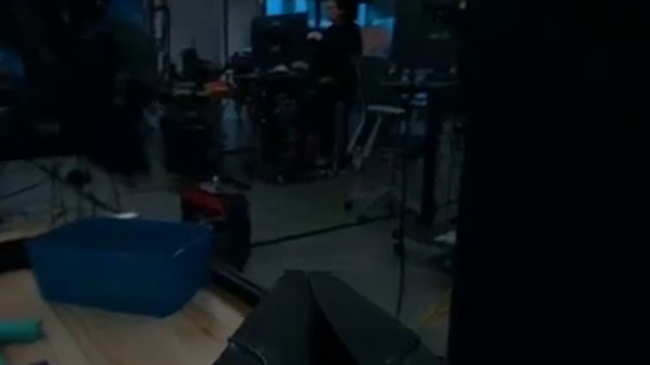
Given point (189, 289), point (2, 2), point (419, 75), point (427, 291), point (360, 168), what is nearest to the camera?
point (2, 2)

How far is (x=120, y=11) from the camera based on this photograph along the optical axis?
0.493 metres

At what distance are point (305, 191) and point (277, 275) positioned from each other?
2.000 metres

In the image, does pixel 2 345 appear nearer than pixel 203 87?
Yes

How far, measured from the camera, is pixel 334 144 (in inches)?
191.52

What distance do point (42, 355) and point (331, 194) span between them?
4.386 m

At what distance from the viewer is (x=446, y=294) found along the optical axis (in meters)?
2.824

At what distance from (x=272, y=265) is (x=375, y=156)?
5.248 feet

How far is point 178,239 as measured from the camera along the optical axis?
671 mm

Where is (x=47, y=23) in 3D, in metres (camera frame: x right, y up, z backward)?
(-0.247, 0.142, -0.477)

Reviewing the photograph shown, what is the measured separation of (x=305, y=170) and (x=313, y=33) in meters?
1.168

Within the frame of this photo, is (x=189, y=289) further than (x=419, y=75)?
No

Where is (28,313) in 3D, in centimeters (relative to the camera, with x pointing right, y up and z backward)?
(-31.7, -14.1, -56.1)

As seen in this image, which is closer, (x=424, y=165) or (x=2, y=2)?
(x=2, y=2)

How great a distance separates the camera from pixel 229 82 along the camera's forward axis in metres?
5.227

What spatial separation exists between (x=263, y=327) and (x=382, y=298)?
2757 mm

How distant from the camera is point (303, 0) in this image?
521.3 centimetres

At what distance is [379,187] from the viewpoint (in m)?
4.649

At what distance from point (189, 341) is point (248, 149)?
4780 millimetres

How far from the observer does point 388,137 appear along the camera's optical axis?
417.2cm

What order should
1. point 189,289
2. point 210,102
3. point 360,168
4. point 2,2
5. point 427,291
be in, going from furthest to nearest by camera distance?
point 210,102, point 360,168, point 427,291, point 189,289, point 2,2

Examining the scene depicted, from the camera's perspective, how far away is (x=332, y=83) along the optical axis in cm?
474.7

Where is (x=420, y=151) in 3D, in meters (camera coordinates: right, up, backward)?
(0.637, 0.208, -3.932)
